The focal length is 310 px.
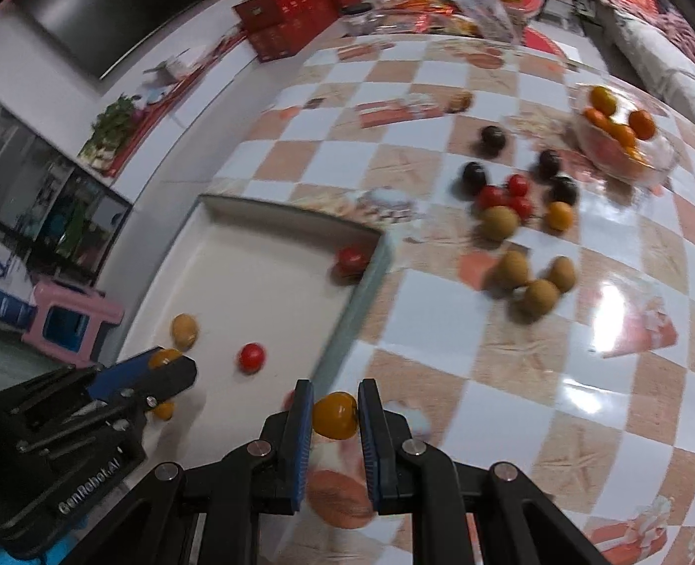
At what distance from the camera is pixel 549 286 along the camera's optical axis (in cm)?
16.9

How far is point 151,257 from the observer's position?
1.230 metres

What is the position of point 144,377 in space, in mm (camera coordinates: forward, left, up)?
(123, 102, -45)

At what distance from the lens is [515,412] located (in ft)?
0.534

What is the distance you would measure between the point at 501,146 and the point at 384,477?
0.277 meters

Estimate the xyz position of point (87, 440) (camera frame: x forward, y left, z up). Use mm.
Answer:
(70, 96, -55)

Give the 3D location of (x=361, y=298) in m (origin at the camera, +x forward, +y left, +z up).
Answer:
(0.194, -0.009, -0.010)

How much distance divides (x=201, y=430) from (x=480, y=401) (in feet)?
0.711

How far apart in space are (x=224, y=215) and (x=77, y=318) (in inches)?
53.60

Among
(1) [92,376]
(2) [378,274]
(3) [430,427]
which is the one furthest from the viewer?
(2) [378,274]

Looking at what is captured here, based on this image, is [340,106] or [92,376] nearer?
[92,376]

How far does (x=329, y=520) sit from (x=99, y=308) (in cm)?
141.9

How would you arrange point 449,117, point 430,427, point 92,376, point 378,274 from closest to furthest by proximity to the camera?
1. point 92,376
2. point 430,427
3. point 378,274
4. point 449,117

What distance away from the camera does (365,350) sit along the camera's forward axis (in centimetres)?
21.0

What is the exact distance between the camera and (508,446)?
6.10 inches

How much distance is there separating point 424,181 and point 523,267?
119mm

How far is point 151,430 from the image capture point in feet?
0.739

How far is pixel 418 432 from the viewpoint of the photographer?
0.177 metres

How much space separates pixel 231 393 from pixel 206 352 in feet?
0.155

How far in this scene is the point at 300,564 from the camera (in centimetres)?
15.2

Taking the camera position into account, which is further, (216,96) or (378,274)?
(216,96)

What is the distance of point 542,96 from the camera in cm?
26.0

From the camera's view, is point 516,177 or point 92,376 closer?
point 92,376
